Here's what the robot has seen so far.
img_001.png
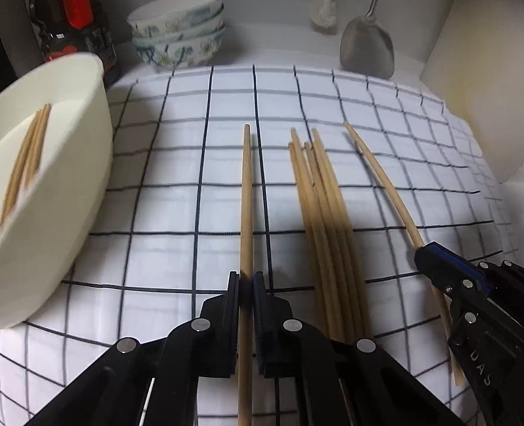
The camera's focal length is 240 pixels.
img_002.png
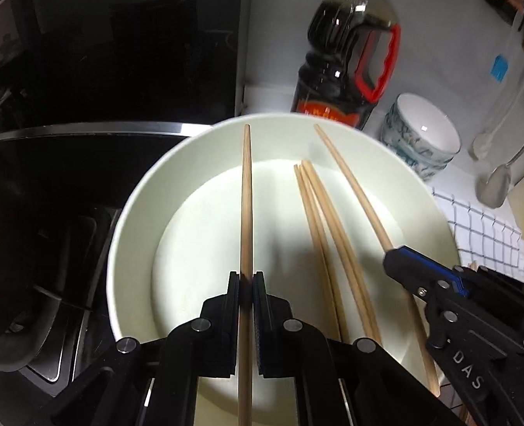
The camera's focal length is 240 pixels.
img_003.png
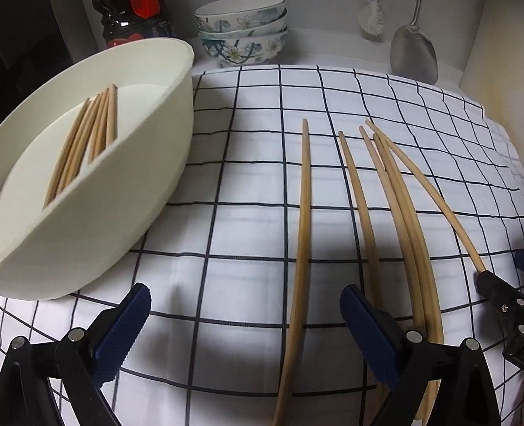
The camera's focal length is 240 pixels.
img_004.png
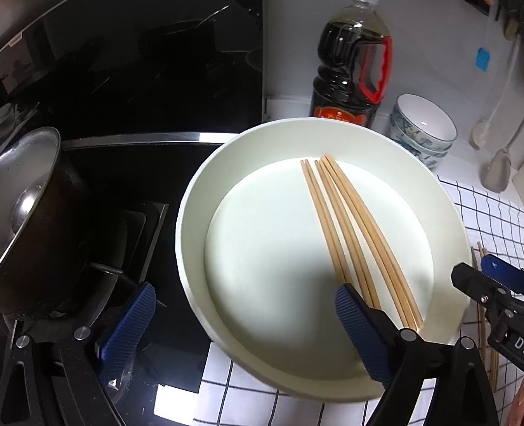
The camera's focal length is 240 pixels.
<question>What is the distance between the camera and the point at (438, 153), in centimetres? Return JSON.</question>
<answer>{"estimate_cm": 28.2}</answer>
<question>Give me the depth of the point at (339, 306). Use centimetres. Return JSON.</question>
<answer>{"estimate_cm": 10.4}</answer>
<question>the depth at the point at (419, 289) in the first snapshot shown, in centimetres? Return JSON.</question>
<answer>{"estimate_cm": 14.6}</answer>
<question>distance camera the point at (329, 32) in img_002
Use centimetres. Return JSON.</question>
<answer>{"estimate_cm": 17.1}</answer>
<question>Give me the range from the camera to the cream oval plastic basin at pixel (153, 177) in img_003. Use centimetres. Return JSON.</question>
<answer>{"estimate_cm": 11.6}</answer>
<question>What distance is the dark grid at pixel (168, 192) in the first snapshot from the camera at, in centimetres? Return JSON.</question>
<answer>{"estimate_cm": 16.5}</answer>
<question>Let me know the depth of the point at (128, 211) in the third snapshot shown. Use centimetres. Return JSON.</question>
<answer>{"estimate_cm": 10.7}</answer>
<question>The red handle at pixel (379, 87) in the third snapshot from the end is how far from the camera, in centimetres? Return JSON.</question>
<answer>{"estimate_cm": 20.6}</answer>
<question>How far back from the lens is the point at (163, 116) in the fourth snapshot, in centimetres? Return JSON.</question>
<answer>{"estimate_cm": 33.4}</answer>
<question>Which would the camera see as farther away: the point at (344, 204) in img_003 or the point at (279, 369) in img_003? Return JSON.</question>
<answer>{"estimate": "point at (344, 204) in img_003"}</answer>
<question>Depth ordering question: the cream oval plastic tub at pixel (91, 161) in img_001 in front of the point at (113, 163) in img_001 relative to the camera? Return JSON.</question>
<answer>{"estimate": true}</answer>
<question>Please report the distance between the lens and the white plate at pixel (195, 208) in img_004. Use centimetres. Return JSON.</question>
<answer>{"estimate_cm": 20.9}</answer>
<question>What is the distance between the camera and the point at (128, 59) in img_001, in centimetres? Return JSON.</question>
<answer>{"estimate_cm": 26.9}</answer>
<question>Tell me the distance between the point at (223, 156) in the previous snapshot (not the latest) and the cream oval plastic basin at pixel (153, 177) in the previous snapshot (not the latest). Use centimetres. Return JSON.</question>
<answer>{"estimate_cm": 7.8}</answer>
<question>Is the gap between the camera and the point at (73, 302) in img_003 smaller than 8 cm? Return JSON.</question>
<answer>{"estimate": false}</answer>
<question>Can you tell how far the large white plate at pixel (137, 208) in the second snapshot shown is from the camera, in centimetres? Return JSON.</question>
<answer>{"estimate_cm": 15.5}</answer>
